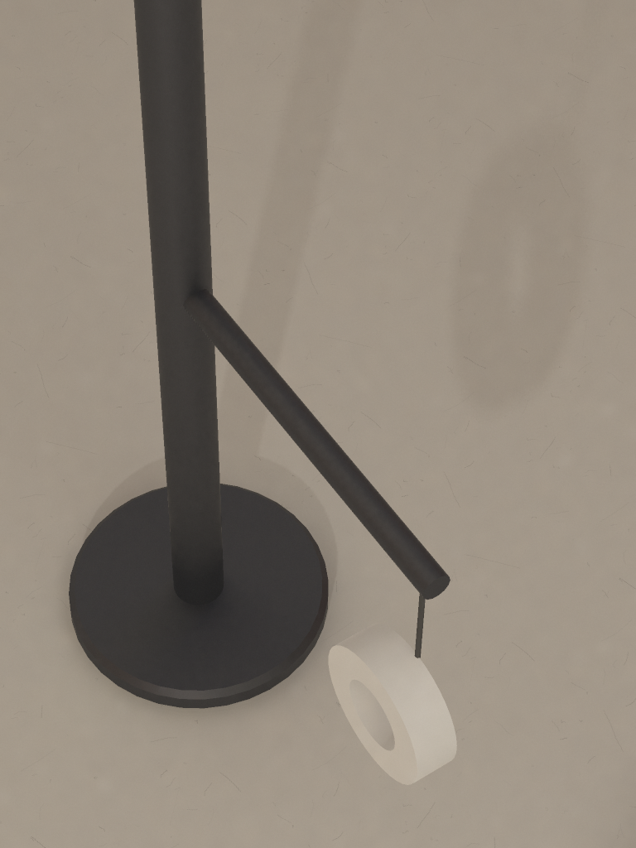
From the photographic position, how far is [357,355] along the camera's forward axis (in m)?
1.271

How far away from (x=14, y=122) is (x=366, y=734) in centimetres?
51.9

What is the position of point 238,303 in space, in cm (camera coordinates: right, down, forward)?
(-4.2, -6.4, 129.2)

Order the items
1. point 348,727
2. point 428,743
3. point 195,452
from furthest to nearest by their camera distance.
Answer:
point 348,727
point 195,452
point 428,743

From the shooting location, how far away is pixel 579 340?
1278 mm

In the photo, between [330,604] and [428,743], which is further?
[330,604]

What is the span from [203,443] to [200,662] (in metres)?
0.131

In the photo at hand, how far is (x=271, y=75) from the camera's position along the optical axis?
139.4cm

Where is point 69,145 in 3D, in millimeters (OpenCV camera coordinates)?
(-138, -155, 1360)

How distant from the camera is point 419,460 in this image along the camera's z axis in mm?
1231

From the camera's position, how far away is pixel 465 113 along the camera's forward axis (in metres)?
1.378

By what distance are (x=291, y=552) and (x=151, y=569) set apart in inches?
2.67

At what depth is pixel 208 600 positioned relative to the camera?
3.803 feet

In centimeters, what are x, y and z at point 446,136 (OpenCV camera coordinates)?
(7.2, -16.1, 136.7)

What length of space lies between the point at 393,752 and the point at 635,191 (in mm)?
477

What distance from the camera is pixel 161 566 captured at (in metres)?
1.173

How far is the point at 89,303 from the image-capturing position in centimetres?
129.1

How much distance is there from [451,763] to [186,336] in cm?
25.7

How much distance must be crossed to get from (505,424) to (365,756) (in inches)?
8.13

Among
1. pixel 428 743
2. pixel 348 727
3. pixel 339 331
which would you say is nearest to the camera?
pixel 428 743

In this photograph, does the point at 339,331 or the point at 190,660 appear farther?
the point at 339,331

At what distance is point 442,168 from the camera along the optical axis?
1.352m
